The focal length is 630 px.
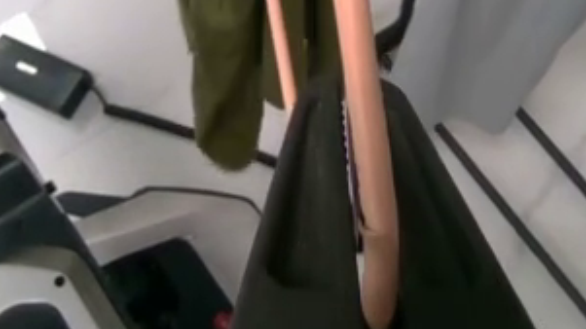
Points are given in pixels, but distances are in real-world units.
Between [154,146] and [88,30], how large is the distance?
288mm

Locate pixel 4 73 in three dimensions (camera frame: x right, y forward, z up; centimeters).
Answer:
(-55.2, 118.6, 17.6)

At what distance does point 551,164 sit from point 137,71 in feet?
2.632

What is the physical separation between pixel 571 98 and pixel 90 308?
40.50 inches

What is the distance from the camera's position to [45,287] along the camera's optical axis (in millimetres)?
425

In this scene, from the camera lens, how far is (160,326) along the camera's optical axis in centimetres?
86.6

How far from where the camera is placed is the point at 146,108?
1198mm

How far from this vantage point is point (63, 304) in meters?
0.423

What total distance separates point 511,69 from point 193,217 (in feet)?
1.519

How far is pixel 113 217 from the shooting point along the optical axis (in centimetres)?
87.1

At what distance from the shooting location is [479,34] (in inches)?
28.82

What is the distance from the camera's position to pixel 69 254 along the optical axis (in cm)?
44.4

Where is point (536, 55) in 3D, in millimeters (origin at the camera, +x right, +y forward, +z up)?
(299, 755, 134)

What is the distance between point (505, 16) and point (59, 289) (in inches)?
21.41

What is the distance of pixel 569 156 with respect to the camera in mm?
1143

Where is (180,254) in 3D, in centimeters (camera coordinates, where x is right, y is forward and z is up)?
(-15.3, 87.1, -12.1)

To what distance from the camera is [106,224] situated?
34.09 inches
